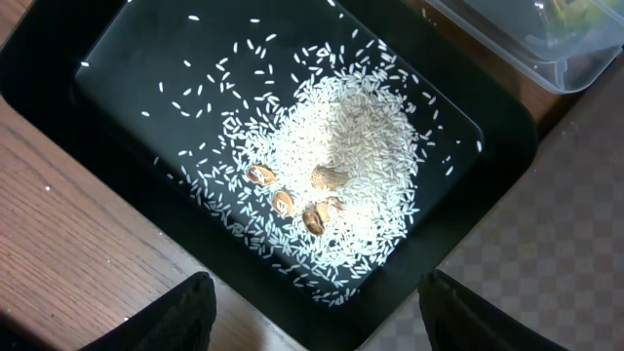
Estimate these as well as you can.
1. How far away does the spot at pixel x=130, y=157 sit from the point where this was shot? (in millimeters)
218 millimeters
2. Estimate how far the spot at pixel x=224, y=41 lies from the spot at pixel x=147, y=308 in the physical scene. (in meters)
0.186 meters
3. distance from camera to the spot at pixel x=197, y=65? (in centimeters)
21.3 centimeters
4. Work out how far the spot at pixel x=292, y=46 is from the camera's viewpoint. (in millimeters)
209 millimeters
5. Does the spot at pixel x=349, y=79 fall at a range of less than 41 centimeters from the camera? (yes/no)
yes
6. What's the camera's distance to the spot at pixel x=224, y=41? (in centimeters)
21.1 centimeters
